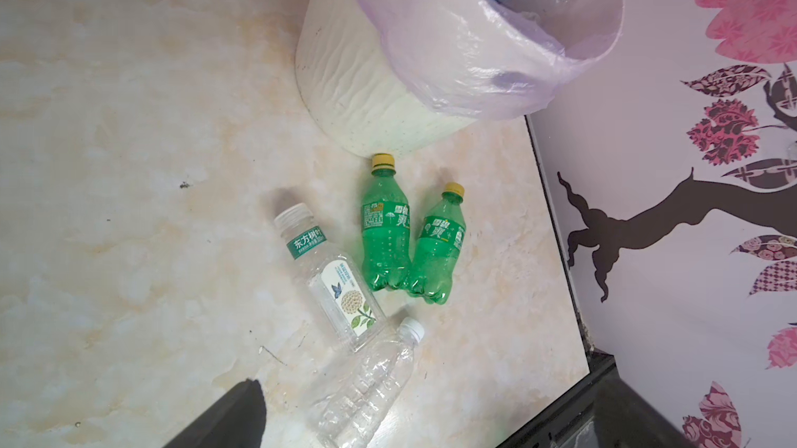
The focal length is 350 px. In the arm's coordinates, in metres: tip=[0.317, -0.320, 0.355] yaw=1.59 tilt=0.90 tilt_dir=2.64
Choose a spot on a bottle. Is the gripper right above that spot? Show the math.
Bottle: pixel (384, 204)
Spot straight below the gripper: (252, 335)
Error right in the picture ≈ 0.122 m
Error up in the picture ≈ 0.139 m
Picture right, in the arm's axes = (cos(yaw), sin(yaw)) = (cos(1.59), sin(1.59)) = (-0.019, 1.000)
Picture up, in the arm's axes = (-sin(yaw), cos(yaw)) = (-1.000, -0.019)
Move = error right × picture right + error up × picture up = 0.122 × (-0.019, 1.000) + 0.139 × (-1.000, -0.019) = (-0.141, 0.119) m
Target = tip + move = (0.317, -0.320) + (-0.141, 0.119) = (0.176, -0.201) m
Length of the move = √((-0.141)² + 0.119²) = 0.185 m
Lined up (within 0.02 m)? 0.185 ≥ 0.02, so no
